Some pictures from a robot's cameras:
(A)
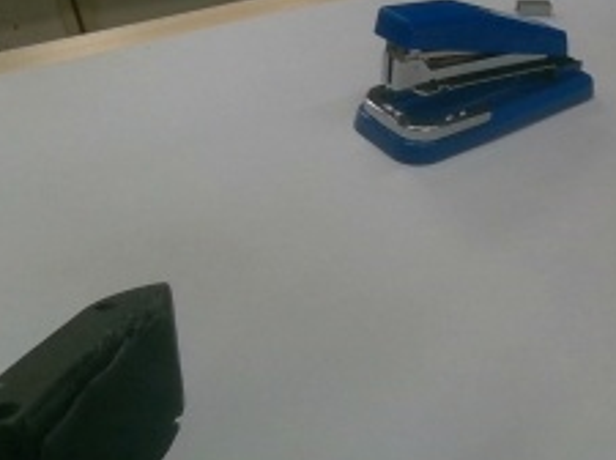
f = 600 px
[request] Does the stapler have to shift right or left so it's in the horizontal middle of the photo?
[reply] Left.
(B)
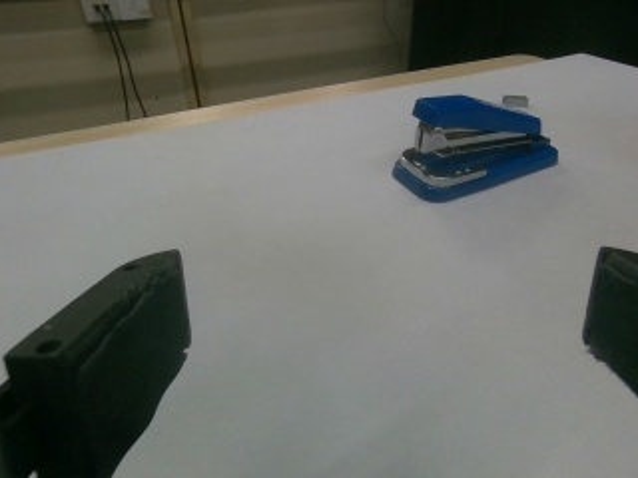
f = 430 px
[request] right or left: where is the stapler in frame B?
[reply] Right.
